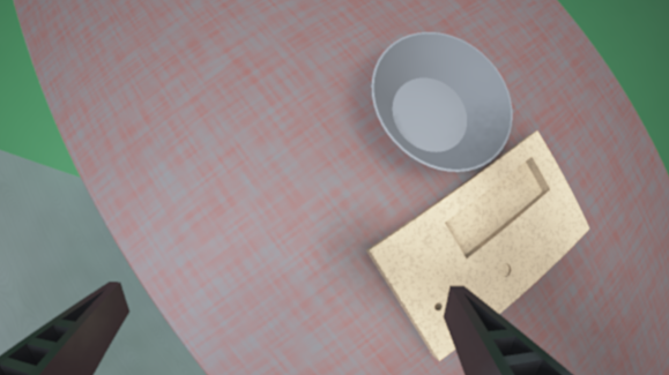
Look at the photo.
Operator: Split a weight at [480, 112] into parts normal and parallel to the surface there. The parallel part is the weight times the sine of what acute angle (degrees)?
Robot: 58°.
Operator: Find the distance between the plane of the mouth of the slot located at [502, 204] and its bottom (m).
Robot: 0.012 metres.
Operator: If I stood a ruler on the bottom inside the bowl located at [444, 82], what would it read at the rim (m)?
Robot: 0.035 metres.
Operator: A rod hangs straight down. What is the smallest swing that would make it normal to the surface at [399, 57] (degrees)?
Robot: 59°.
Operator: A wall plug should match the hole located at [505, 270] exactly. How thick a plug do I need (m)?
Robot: 0.011 metres.
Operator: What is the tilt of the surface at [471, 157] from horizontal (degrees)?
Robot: 59°.
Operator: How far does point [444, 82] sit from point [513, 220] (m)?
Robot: 0.126 metres.
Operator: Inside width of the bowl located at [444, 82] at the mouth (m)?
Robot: 0.107 metres.
